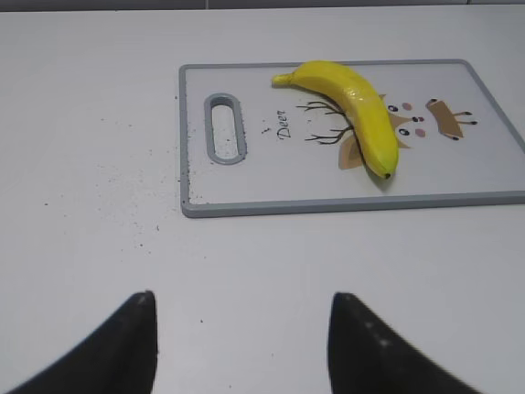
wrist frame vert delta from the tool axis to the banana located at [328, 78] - 0.032 m up
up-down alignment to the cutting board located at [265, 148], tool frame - 0.033 m down
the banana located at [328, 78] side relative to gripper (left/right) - right
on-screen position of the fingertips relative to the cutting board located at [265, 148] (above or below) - below
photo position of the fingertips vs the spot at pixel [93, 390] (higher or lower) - higher
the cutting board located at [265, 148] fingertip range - 0.356 m
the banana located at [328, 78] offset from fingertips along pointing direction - 0.406 m
